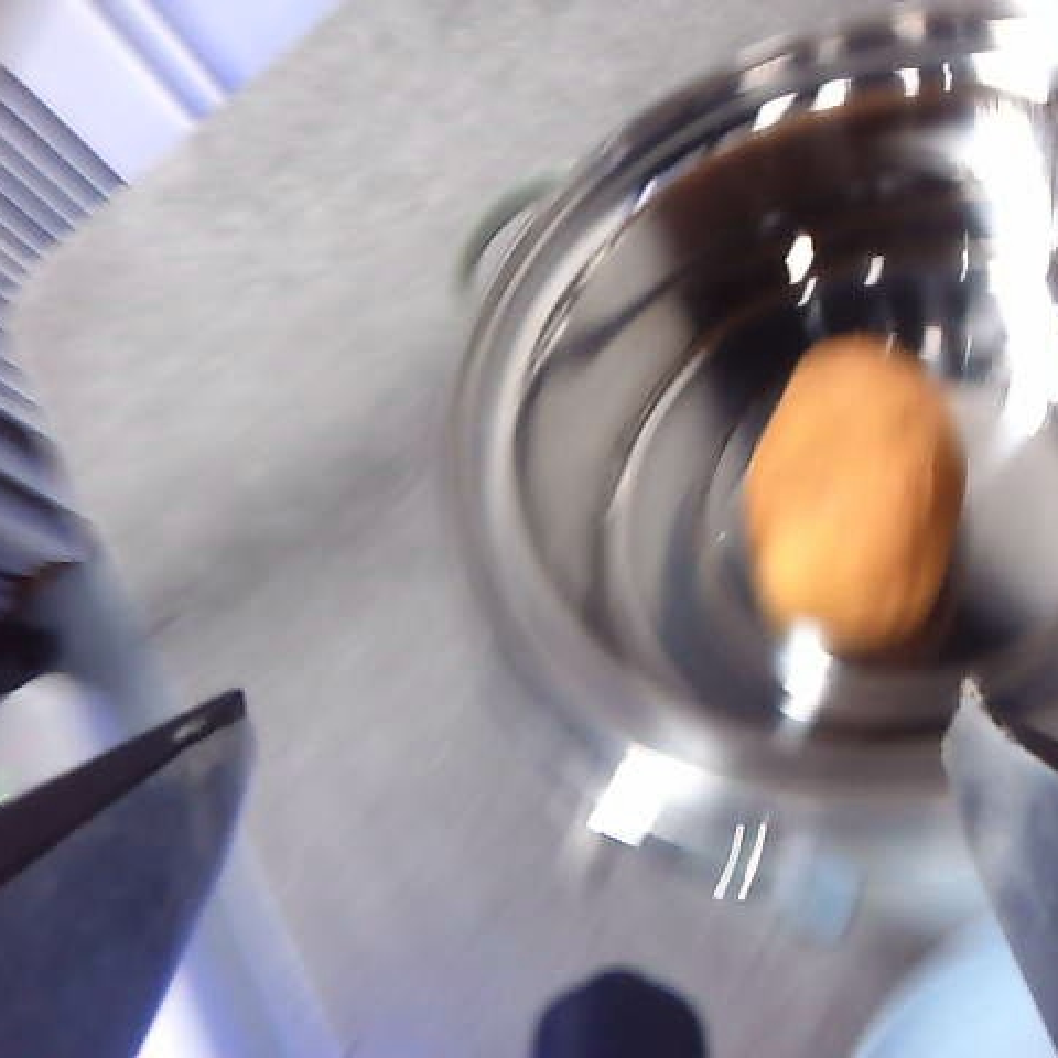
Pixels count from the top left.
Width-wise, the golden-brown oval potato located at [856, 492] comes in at 62 mm.
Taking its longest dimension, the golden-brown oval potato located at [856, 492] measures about 87 mm.
